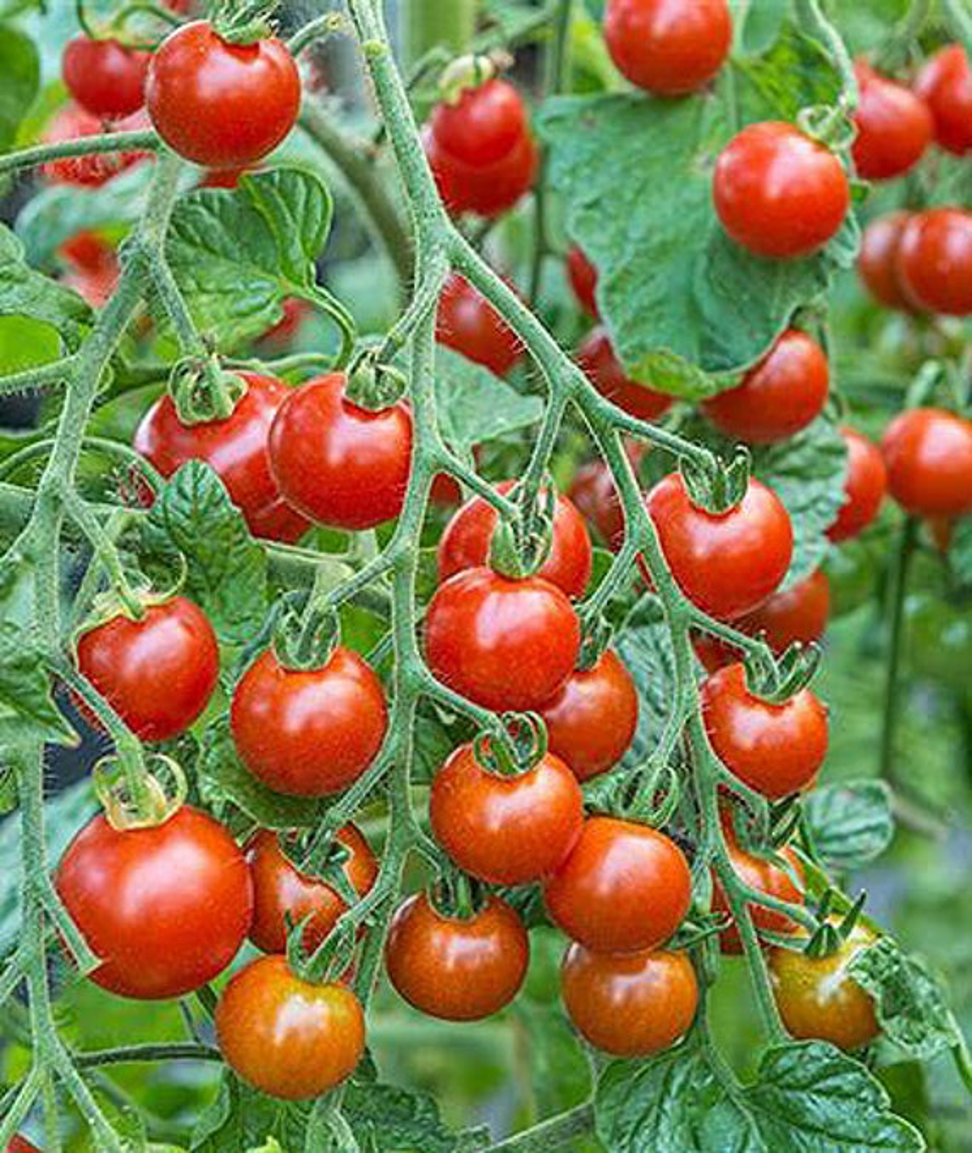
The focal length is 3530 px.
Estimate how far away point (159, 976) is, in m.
0.574
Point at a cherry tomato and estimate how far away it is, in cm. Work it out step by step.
Position in the image: (157, 903)
Endpoints: (62, 862), (244, 938)
Size in the image = sqrt((244 - 62)^2 + (938 - 862)^2) = 197 px
Real size ≈ 3.2 cm
Distance = focal length * real size / size in the image = 3530 * 3.2 / 197 = 57.3 cm
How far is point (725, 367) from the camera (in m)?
0.747
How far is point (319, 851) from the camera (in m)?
0.576
